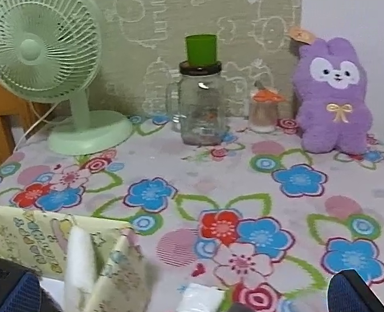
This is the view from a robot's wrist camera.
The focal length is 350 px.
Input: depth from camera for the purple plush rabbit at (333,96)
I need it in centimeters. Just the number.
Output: 56
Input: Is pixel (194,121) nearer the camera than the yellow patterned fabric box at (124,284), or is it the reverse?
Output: yellow patterned fabric box at (124,284)
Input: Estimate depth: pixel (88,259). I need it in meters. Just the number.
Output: 0.26
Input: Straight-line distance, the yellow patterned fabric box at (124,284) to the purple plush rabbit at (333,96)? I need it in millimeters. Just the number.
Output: 464
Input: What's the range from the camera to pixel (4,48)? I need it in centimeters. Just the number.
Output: 49
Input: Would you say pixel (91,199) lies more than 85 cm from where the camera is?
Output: No
